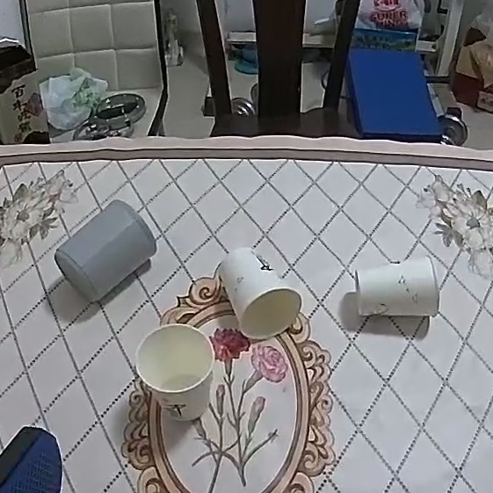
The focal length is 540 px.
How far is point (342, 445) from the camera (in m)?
0.539
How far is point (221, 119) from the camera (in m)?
1.467
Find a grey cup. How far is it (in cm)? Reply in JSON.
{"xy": [114, 242], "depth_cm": 61.6}
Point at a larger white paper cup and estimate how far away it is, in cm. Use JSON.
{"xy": [393, 289], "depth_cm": 60.1}
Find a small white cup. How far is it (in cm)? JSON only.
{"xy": [173, 357], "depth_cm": 51.9}
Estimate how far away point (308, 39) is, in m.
2.281
